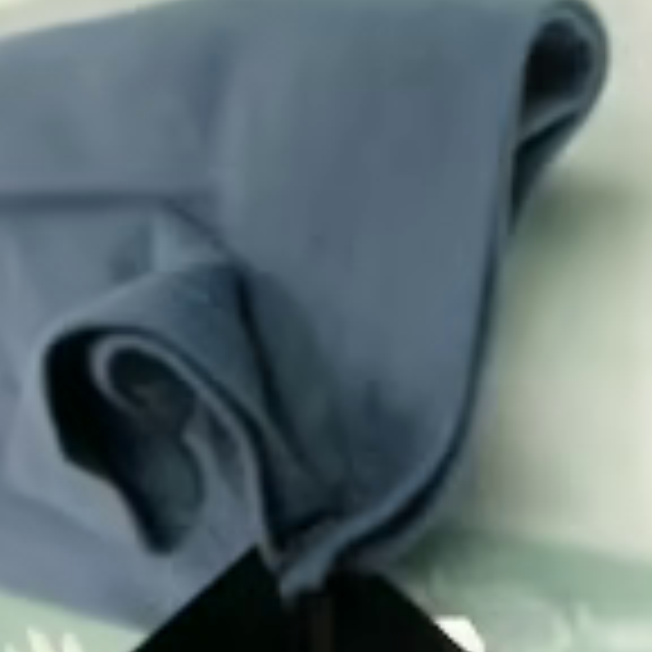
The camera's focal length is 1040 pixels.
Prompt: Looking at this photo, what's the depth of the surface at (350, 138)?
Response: 20.2cm

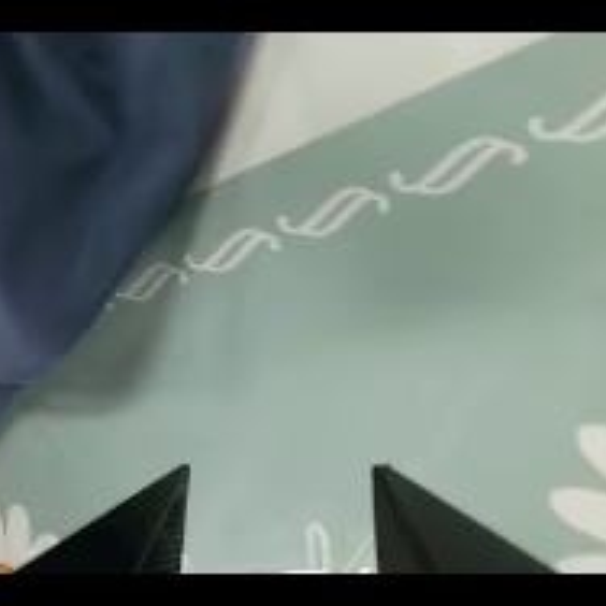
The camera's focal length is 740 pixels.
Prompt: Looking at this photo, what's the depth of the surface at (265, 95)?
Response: 20.4cm

